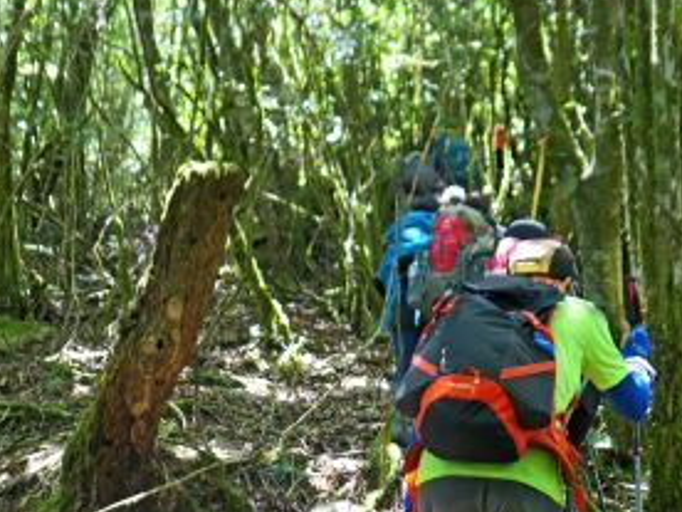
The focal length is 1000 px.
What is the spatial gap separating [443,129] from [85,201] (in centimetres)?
528

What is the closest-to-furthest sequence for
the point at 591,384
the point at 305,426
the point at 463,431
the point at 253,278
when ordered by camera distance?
the point at 463,431, the point at 591,384, the point at 305,426, the point at 253,278

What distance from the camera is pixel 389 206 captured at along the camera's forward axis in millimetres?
13061

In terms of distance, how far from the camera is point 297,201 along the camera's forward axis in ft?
48.1

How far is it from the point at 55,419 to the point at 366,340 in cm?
416

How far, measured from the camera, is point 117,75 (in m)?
14.5

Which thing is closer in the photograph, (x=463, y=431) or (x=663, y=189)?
(x=463, y=431)

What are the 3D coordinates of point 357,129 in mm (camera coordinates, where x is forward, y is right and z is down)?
(12185, 199, -1515)

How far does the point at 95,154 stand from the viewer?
14038 mm

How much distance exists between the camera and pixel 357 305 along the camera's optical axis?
12.2 meters

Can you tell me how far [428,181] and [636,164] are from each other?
180 cm

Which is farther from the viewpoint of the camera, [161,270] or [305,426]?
[305,426]

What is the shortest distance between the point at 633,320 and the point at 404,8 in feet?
22.1

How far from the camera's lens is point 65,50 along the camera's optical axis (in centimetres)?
1146

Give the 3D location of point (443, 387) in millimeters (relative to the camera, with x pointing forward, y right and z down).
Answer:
(3379, 348, 444)

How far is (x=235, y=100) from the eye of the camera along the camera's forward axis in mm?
11004

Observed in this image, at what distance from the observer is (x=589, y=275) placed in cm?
570

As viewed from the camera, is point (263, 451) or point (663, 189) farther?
point (263, 451)

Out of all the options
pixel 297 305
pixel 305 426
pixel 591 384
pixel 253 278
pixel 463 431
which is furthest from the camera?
pixel 297 305

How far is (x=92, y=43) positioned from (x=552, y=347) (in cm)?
881

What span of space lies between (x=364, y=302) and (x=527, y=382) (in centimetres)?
873

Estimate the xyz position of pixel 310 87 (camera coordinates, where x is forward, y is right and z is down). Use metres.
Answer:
(11.61, -0.35, -1.92)

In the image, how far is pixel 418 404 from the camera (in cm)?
355
